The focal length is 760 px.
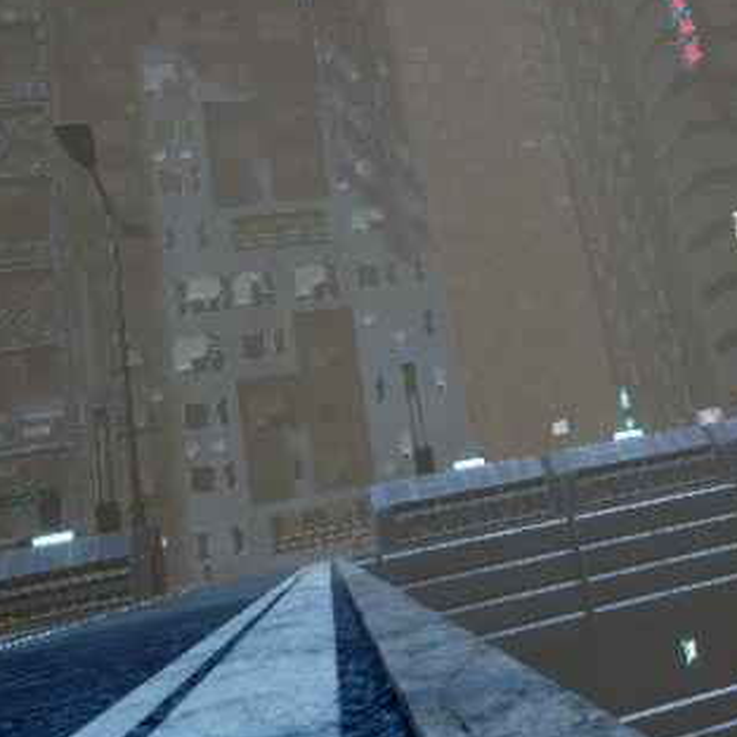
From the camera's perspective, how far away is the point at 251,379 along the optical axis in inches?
1504

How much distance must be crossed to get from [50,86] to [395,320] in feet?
64.1

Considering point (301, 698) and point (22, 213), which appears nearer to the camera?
point (301, 698)

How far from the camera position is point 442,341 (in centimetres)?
3895

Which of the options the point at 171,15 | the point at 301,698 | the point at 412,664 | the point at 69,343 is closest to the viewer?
the point at 412,664

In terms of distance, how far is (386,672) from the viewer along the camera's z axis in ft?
6.77

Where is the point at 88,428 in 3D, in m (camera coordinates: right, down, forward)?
(-11.77, 2.57, 35.83)

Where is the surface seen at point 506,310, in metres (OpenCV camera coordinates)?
(12.52, -5.16, 65.70)

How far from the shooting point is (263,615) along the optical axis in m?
5.43

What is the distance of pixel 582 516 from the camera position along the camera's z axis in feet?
75.7

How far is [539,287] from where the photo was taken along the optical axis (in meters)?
66.3

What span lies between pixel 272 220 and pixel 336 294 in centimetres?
540

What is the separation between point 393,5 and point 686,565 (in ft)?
212

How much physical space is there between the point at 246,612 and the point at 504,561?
1797 centimetres

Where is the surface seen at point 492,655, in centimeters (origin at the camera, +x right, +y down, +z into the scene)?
(31, 70, 184)

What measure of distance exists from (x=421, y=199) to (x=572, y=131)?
16232 millimetres

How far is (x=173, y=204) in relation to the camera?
3996 centimetres

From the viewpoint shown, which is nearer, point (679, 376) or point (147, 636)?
point (147, 636)

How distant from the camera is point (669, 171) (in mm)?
42530

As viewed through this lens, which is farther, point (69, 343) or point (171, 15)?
point (171, 15)

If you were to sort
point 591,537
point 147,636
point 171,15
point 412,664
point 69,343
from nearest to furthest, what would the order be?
point 412,664 → point 147,636 → point 591,537 → point 69,343 → point 171,15

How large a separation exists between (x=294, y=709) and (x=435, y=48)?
75300 millimetres

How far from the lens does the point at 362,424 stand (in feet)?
139
